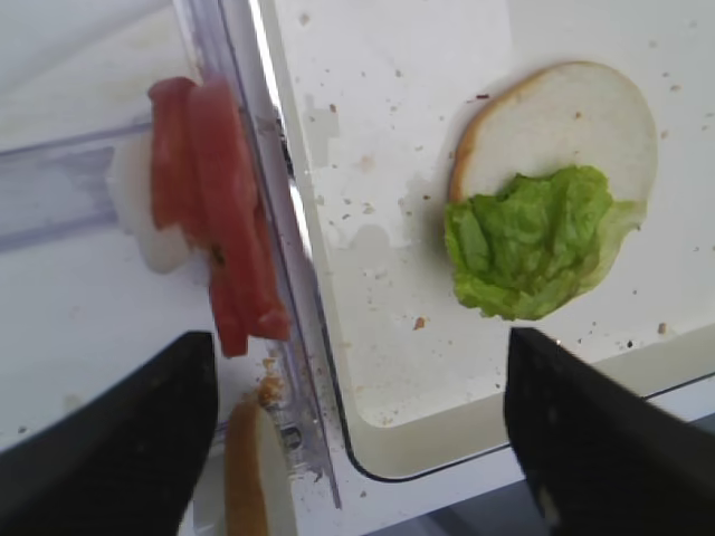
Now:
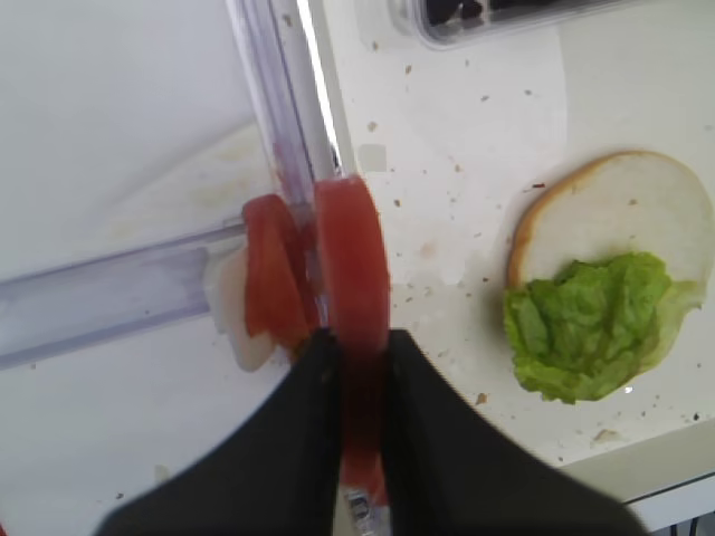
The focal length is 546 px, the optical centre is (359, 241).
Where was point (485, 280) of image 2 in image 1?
[426, 198]
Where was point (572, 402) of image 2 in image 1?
[512, 319]
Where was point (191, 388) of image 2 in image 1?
[105, 311]
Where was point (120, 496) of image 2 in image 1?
[22, 430]
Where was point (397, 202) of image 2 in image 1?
[332, 107]
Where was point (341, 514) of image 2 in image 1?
[269, 442]
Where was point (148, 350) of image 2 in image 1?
[52, 267]
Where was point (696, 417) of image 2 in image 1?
[630, 344]
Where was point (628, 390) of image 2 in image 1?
[566, 316]
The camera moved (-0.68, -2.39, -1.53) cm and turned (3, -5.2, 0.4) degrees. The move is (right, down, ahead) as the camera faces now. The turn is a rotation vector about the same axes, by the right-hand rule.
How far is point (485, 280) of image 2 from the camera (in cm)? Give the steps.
Match in image 1: (426, 198)
Lens distortion: small
Corrected for the turn = (426, 198) rotated by (-3, 5.2, -0.4) degrees = (477, 226)
Disparity in y = 226 − 280 = -54 px
Pixels from centre = 226 − 241 = -15 px
Depth = (focal length × move down − pixels from centre × move ahead) / disparity = (546 × (-2.39) − (-15) × (-1.53)) / (-54) = (-1304.94 − 22.95) / (-54) = -1327.89 / (-54) = 24.6 cm
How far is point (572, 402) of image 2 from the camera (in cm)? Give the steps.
Match in image 1: (512, 319)
Lens distortion: small
Corrected for the turn = (512, 319) rotated by (-3, 5.2, -0.4) degrees = (569, 350)
Disparity in y = 350 − 402 = -52 px
Pixels from centre = 350 − 241 = 109 px
Depth = (focal length × move down − pixels from centre × move ahead) / disparity = (546 × (-2.39) − 109 × (-1.53)) / (-52) = (-1304.94 − (-166.77)) / (-52) = -1138.17 / (-52) = 21.9 cm
